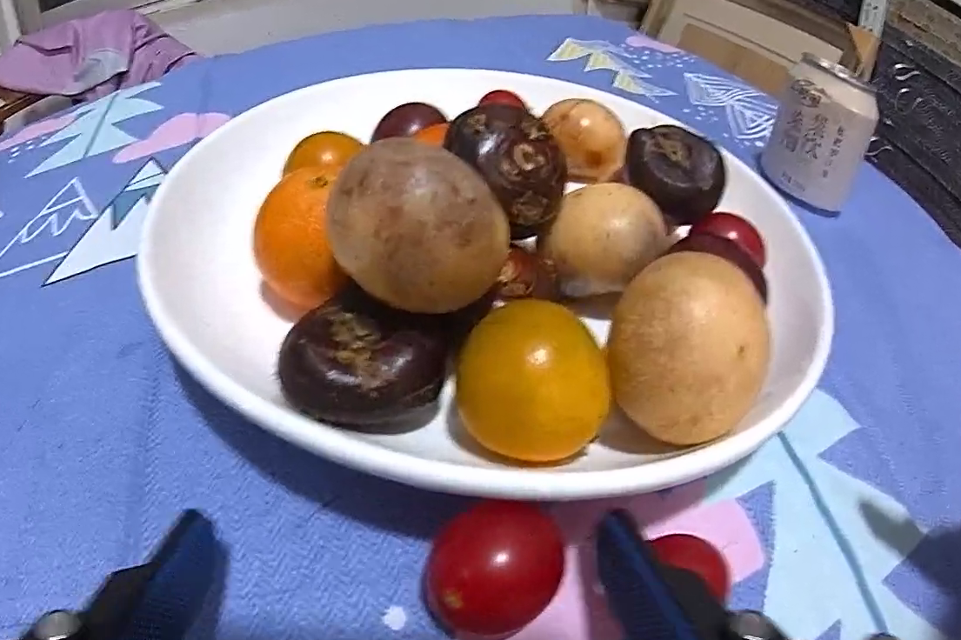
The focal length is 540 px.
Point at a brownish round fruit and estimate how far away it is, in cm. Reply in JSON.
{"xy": [418, 228], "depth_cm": 10.8}
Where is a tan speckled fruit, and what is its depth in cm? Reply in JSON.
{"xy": [689, 330], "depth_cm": 10.1}
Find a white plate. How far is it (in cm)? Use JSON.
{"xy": [201, 283], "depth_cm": 16.3}
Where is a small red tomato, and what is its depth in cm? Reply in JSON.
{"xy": [496, 565], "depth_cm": 9.8}
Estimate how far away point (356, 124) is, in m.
0.25
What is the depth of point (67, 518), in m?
0.13
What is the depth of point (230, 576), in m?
0.12
